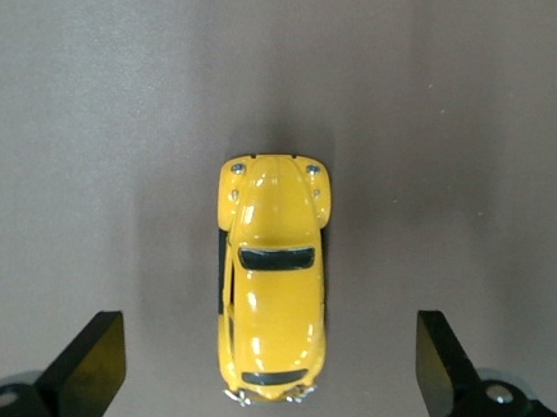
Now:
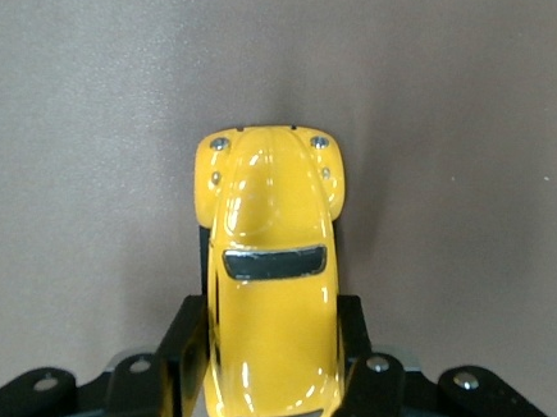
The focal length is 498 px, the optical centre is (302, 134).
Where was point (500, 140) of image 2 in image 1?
[399, 370]
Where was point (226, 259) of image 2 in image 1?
moved
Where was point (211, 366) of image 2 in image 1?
moved
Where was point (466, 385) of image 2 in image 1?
on the gripper
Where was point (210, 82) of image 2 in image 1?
[179, 358]
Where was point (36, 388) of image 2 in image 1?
on the gripper
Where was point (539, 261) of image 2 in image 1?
out of view
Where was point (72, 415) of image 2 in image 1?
on the gripper
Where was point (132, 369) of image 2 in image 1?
on the gripper
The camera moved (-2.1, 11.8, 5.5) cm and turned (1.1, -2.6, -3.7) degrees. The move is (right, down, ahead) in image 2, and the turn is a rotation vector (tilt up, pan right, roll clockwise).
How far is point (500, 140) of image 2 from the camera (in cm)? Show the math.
In image 1: (399, 370)
Lens distortion: small
With the camera's turn undone = (399, 370) rotated by (-1.1, 2.6, 3.7) degrees = (408, 391)
Disparity in y = 391 - 140 = 251 px
Pixels from centre = 391 - 134 = 257 px
Depth = (focal length * move down - pixels from centre * move ahead) / disparity = (498 * 11.8 - 257 * 5.5) / 251 = (5876.4 - 1413.5) / 251 = 4462.9 / 251 = 17.8 cm
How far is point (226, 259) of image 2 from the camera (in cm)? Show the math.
In image 1: it moved, so can't triangulate
Depth by eye: about 14.0 cm
